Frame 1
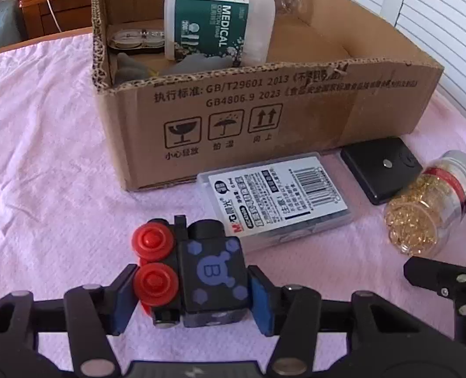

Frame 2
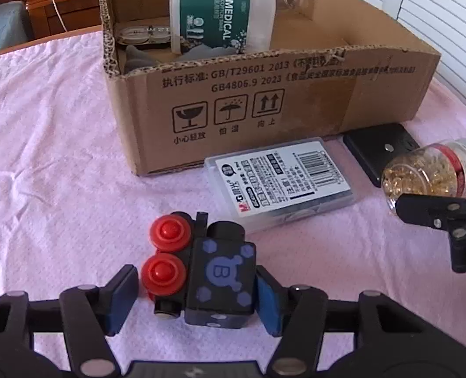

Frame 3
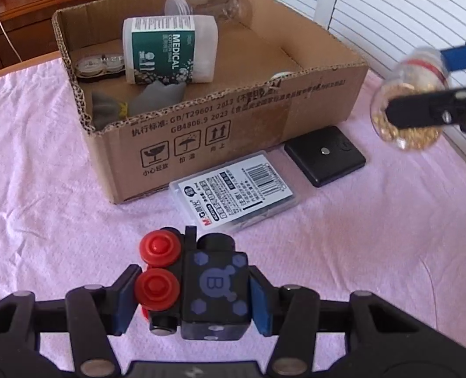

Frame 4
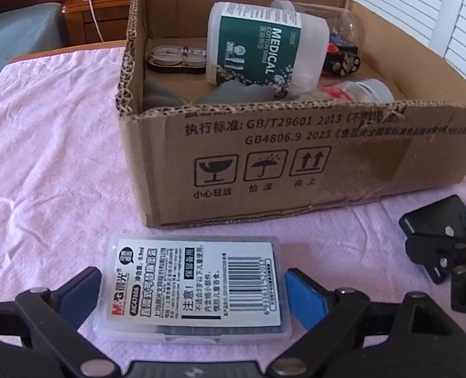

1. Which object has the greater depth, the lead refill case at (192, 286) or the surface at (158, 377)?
the lead refill case at (192, 286)
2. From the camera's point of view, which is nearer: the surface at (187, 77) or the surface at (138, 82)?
the surface at (138, 82)
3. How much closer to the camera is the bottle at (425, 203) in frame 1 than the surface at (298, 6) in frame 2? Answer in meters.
0.21m
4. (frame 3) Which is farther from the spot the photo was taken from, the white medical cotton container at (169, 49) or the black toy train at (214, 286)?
the white medical cotton container
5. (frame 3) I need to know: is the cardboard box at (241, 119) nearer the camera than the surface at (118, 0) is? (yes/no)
yes
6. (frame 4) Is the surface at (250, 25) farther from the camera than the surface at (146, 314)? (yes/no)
yes
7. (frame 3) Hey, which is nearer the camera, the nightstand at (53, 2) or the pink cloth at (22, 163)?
the pink cloth
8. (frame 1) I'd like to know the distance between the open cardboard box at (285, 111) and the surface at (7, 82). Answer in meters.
0.27m
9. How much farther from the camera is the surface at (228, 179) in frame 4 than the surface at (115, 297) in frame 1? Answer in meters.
0.05m
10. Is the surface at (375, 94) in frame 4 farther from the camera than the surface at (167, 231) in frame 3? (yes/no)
yes
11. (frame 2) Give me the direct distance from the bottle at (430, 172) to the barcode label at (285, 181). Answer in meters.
0.09m
